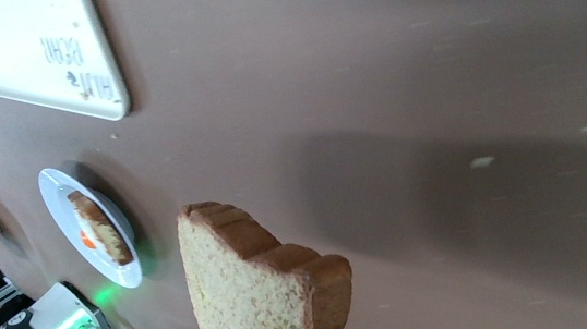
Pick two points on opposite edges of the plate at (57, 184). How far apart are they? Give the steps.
Real size ≈ 20.5 cm
Opposite edges: (44, 169), (141, 278)
Size in pixels = √((141 − 44)² + (278 − 169)²) = 146 px
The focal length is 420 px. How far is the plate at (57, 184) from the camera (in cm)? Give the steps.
Distance from the camera = focal length × real size / size in pixels = 420 × 20.5 / 146 = 59.0 cm
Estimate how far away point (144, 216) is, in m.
0.57
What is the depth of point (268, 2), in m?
0.29
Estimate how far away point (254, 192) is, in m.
0.41
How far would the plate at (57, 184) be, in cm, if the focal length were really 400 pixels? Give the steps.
Distance from the camera = focal length × real size / size in pixels = 400 × 20.5 / 146 = 56.2 cm
